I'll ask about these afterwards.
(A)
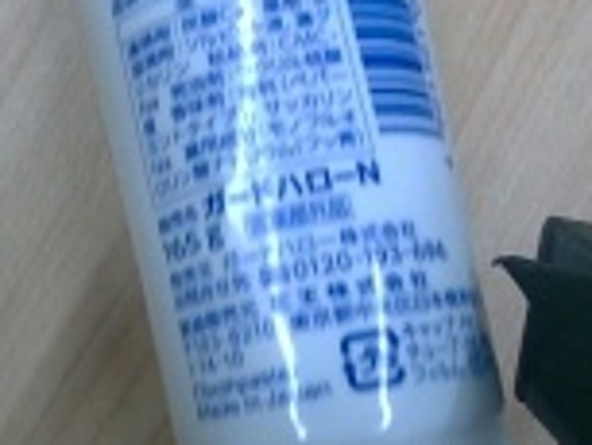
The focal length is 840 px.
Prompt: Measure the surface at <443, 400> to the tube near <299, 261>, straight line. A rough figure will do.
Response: 2 cm

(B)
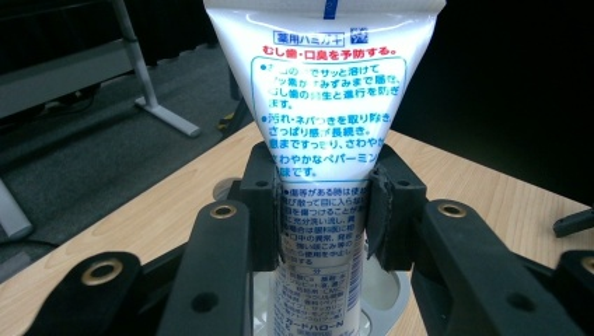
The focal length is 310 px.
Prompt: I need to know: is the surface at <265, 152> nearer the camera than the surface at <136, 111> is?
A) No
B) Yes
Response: B

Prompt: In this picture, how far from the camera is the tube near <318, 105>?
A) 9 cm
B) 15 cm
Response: A

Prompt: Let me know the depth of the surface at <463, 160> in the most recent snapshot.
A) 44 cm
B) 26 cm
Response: A

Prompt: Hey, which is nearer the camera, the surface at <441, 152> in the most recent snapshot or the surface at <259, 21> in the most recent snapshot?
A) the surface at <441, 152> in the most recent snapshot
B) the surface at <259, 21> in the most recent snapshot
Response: B

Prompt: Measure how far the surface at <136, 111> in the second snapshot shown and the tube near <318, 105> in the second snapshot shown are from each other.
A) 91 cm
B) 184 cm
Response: B

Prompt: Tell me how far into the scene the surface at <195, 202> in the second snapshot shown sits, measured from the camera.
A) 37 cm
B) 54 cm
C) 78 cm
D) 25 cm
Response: A

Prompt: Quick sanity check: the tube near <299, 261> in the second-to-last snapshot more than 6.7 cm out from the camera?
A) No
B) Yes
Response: B

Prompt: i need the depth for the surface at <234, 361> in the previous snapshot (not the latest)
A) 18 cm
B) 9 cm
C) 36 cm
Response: B

